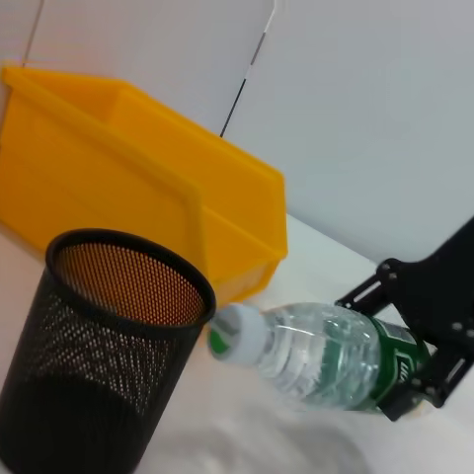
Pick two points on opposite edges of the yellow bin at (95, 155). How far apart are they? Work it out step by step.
True size ≈ 23.6 cm
Opposite edges: (0, 141), (285, 226)
Size in pixels = √((285 − 0)² + (226 − 141)²) = 297 px
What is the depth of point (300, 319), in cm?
32.2
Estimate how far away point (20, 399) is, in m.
0.282
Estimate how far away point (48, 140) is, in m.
0.440
